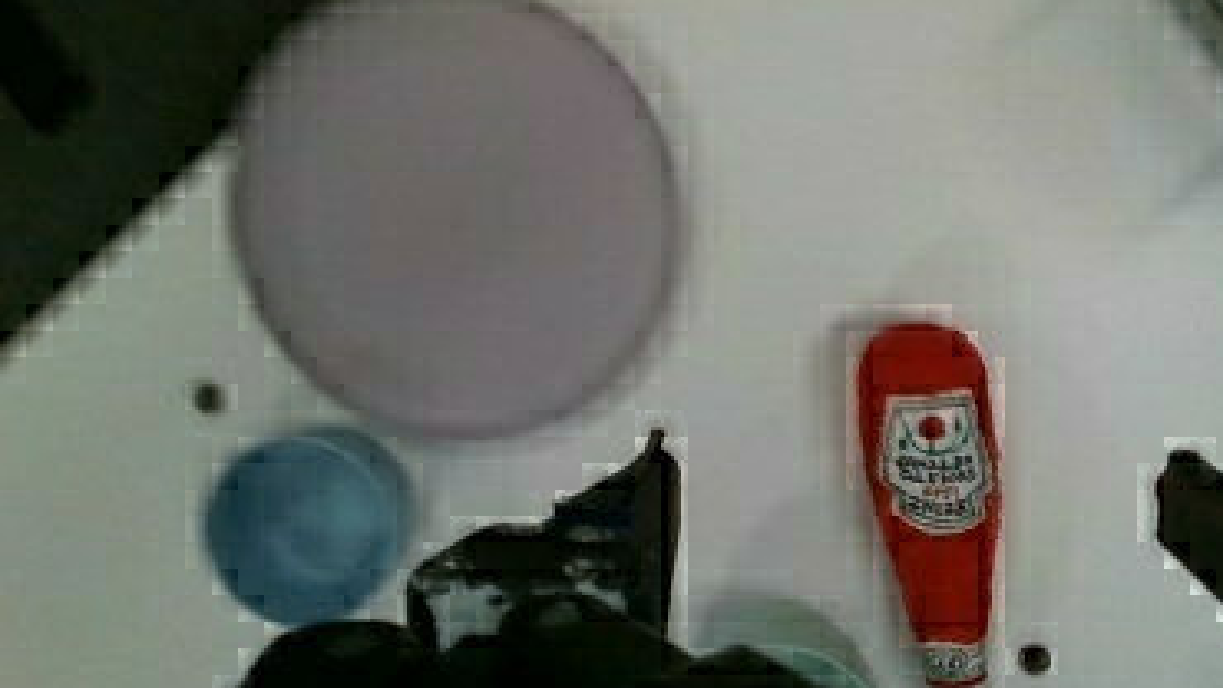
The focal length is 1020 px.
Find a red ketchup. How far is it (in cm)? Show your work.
Location: (920, 382)
Endpoints: (876, 515), (1000, 496)
Apparent size = sqrt((1000 - 876)^2 + (515 - 496)^2) = 125 px
Physical size ≈ 6.2 cm
Depth = focal length * physical size / apparent size = 1020 * 6.2 / 125 = 50.6 cm
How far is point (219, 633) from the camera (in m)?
0.549
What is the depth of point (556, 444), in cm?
54.9
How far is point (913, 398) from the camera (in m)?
0.510
